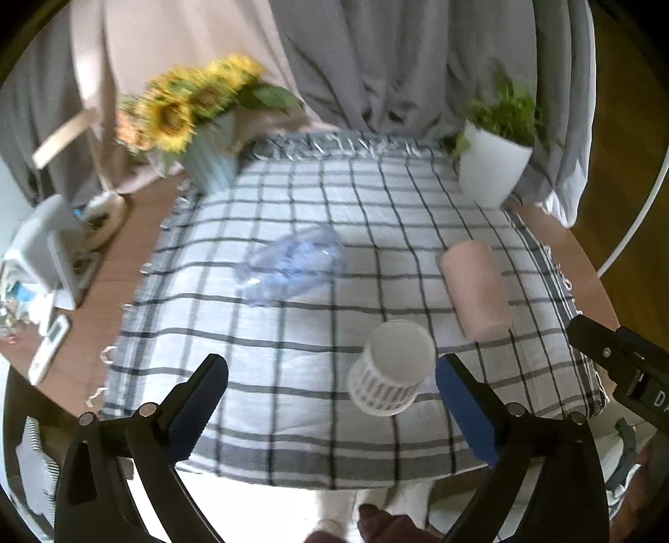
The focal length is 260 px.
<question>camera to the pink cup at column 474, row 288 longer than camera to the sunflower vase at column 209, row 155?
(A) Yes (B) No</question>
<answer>(B)</answer>
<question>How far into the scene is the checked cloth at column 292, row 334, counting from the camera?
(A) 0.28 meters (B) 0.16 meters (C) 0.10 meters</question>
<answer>(A)</answer>
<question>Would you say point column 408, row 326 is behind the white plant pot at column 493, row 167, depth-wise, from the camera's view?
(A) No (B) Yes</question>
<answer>(A)</answer>
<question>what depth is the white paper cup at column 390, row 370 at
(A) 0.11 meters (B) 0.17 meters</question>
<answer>(B)</answer>
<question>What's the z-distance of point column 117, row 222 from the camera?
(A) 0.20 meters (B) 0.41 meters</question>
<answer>(B)</answer>
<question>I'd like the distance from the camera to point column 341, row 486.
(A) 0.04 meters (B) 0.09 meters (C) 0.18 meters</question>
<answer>(C)</answer>
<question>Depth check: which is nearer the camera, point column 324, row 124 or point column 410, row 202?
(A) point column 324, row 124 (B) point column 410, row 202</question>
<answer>(B)</answer>
